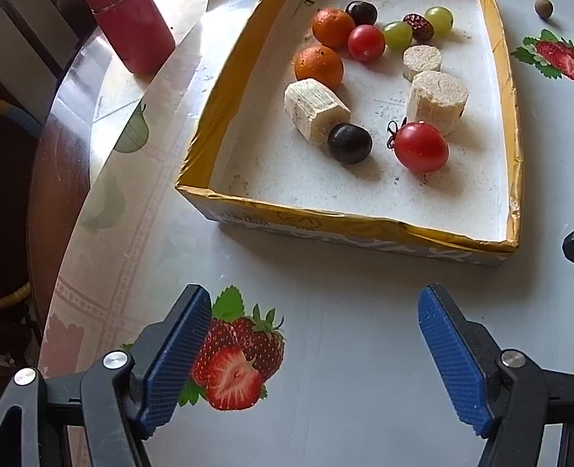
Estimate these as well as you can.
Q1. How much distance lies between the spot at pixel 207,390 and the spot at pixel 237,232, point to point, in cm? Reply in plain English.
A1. About 10.1 cm apart.

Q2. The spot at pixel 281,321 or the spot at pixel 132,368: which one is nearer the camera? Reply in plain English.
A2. It looks like the spot at pixel 132,368 is nearer.

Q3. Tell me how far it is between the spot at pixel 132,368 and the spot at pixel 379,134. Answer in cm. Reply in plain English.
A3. About 20.2 cm.

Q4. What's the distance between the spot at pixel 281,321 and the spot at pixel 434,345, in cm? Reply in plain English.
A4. About 11.1 cm apart.

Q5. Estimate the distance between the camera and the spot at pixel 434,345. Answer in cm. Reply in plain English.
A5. It's roughly 9.8 cm from the lens.

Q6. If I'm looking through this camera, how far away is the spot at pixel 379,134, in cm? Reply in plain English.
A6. The camera is 22.0 cm from the spot at pixel 379,134.

